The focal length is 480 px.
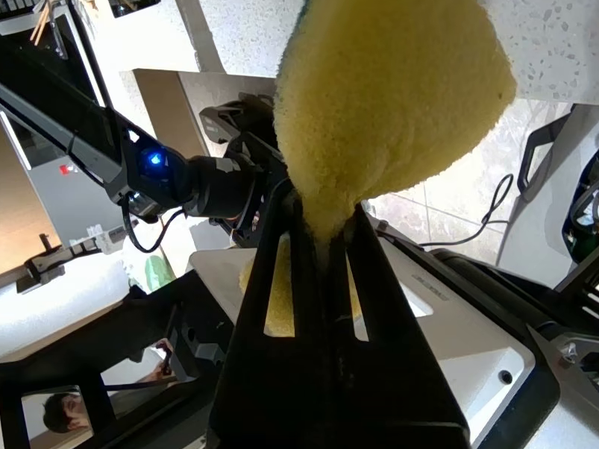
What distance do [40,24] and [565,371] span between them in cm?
125.9

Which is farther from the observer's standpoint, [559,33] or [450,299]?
[450,299]

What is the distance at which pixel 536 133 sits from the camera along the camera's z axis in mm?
1021

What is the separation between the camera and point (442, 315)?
1.351 ft

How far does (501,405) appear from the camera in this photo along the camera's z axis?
41.0 centimetres

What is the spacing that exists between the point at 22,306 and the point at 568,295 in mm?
3277

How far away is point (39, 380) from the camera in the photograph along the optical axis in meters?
0.296

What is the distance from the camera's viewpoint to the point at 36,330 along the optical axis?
3188 millimetres

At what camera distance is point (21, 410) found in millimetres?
281

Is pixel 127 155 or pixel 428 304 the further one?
pixel 127 155

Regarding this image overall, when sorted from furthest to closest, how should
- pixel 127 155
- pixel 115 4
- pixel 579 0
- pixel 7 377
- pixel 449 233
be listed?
pixel 449 233 > pixel 115 4 > pixel 127 155 > pixel 7 377 > pixel 579 0

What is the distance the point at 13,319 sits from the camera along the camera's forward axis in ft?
10.185

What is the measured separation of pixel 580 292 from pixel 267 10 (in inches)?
28.08

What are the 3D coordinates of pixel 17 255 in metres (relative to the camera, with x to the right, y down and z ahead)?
(-1.913, 0.206, 3.143)

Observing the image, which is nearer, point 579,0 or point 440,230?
point 579,0

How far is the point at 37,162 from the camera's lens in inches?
52.99

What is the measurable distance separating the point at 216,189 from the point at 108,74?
2.769 ft

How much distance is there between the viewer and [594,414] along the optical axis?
1.178 feet

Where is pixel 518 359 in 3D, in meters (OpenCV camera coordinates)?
(0.174, 0.108, 0.401)

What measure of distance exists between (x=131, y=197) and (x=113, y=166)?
5.5 centimetres

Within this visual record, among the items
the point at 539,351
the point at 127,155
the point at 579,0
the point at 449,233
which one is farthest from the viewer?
the point at 449,233

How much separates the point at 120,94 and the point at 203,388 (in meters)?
1.184

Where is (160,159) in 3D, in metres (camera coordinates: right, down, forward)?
(-0.170, -0.080, 0.573)
